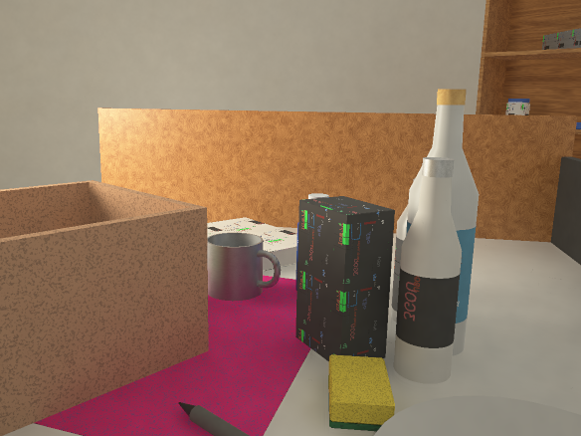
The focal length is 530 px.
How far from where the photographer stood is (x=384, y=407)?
46.7 centimetres

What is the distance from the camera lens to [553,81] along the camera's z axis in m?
2.209

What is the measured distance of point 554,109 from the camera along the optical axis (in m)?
2.223

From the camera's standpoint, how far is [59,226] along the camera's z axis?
703 millimetres

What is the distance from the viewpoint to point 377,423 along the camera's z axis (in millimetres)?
471

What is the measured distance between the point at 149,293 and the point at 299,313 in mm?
190

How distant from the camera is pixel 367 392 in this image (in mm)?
482

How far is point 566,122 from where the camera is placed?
108.7 centimetres

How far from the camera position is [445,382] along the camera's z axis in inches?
22.05

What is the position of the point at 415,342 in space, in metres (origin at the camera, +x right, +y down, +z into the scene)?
(0.128, 0.129, 0.551)

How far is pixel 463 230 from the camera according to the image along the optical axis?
23.07 inches

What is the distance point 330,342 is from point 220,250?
237 millimetres

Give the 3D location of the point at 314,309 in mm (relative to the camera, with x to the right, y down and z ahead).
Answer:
(28, 105, 607)

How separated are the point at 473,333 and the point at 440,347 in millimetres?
153

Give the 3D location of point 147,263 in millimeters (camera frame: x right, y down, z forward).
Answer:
(-145, 46, 526)

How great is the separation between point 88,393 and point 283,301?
32.8cm

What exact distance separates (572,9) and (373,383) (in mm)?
2166
